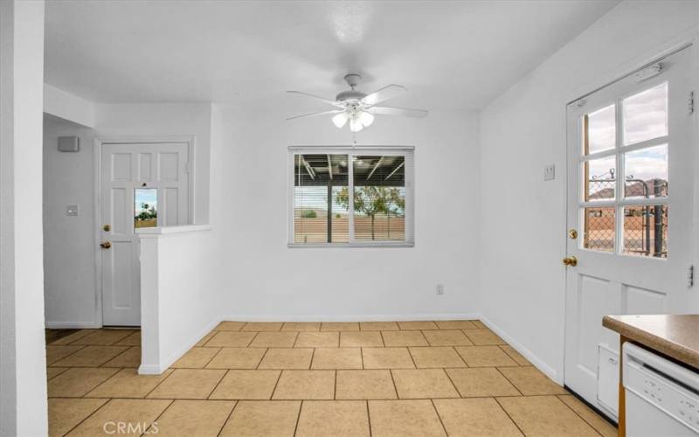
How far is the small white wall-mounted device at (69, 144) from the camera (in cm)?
357.2
